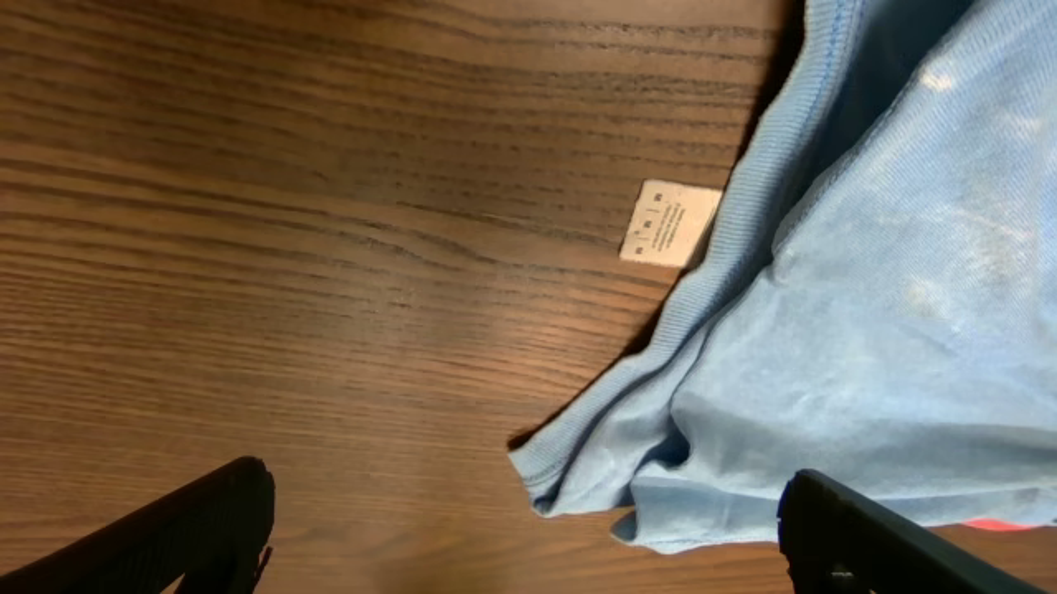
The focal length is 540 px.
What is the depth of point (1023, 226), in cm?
14.7
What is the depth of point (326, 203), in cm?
14.7
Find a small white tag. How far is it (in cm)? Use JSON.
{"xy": [677, 207], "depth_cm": 15.6}
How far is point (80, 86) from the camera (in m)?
0.12
